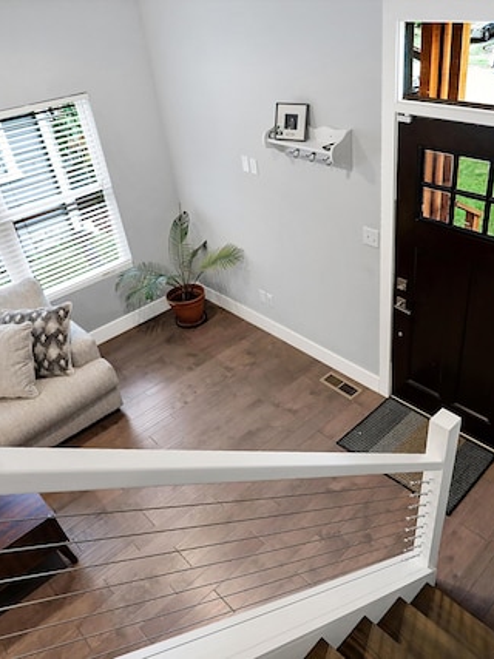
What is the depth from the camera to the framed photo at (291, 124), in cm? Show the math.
Edge pixels: (291, 102), (291, 141)
Physical span across the view ≈ 23.8 cm
Span in pixels = 141 - 102 = 39 px
Focal length ≈ 550 px
Distance from the camera = focal length * physical span / span in pixels = 550 * 23.8 / 39 = 335.6 cm
